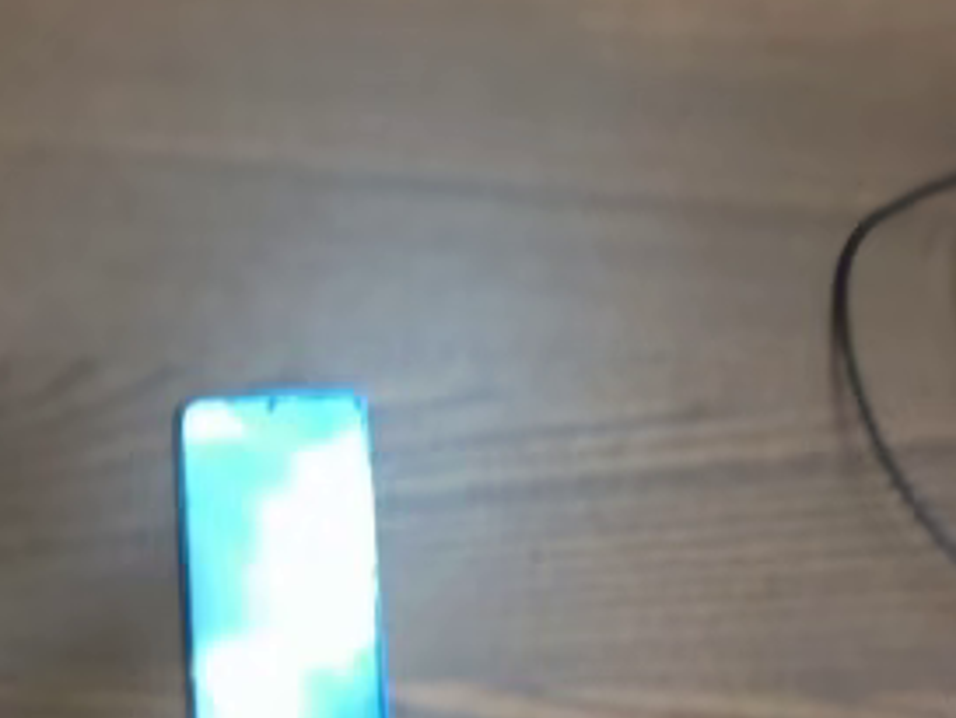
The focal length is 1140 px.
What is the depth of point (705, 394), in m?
0.50
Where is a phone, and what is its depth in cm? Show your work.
Pixel: (278, 492)
Opposite edges: (187, 607), (379, 595)
Span in the image = √((379 − 187)² + (607 − 595)²) = 192 px
Real span ≈ 7.6 cm
Depth = focal length × real span ÷ span in the image = 1140 × 7.6 ÷ 192 = 45.1 cm
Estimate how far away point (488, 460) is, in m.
0.48
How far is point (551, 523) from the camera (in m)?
0.48
